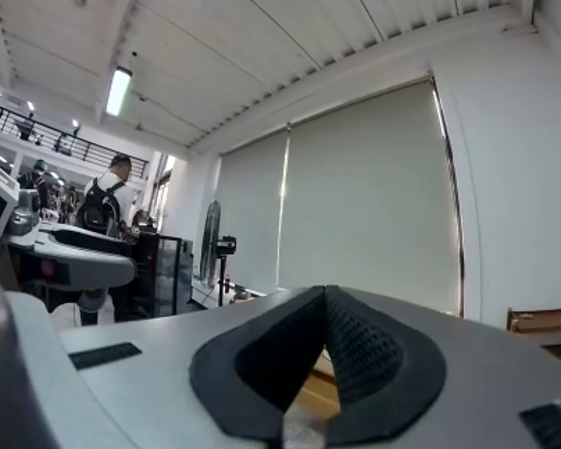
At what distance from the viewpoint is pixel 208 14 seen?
4.327ft

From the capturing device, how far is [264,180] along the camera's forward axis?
273.9cm

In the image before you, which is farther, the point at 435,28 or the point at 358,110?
the point at 358,110

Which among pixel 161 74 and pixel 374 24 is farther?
pixel 161 74

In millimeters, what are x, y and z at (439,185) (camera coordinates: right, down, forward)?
(1173, -259, 1256)

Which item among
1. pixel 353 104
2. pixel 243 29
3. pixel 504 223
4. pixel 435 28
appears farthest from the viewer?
pixel 353 104

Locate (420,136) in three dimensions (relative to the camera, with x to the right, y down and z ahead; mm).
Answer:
(1129, -702, 1365)

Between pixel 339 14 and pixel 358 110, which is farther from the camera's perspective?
pixel 358 110

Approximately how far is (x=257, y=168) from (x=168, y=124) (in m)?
2.020

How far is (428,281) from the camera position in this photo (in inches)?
50.83

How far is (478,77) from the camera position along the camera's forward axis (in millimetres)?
833

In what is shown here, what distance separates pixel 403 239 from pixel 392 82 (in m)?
1.452

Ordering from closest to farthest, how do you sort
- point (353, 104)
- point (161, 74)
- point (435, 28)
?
point (435, 28) → point (353, 104) → point (161, 74)

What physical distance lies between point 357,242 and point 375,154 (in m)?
0.802

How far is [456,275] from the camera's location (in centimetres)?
114.9

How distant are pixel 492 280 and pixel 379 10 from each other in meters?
2.167

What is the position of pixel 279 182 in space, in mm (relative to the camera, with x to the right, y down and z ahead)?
(-17, -497, 2521)

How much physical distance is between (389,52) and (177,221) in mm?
4576

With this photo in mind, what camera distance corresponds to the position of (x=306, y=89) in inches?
78.76

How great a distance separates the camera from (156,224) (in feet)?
17.380

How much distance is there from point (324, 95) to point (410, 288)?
2052mm

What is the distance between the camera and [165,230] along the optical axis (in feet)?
16.016

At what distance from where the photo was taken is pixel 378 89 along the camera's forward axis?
1.587 metres
